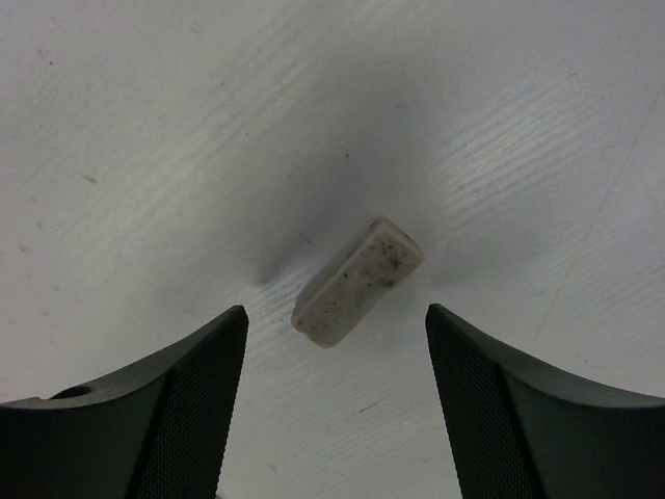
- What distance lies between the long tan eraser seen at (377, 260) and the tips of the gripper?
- 2.2 centimeters
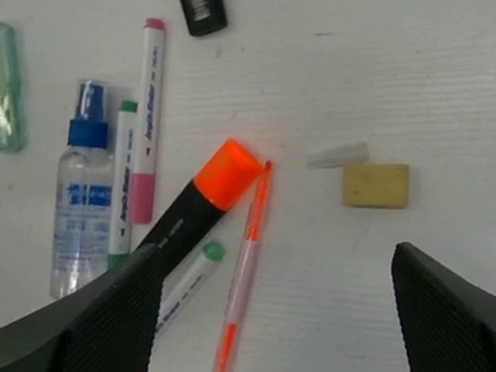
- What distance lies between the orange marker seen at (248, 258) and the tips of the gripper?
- 16.5 centimeters
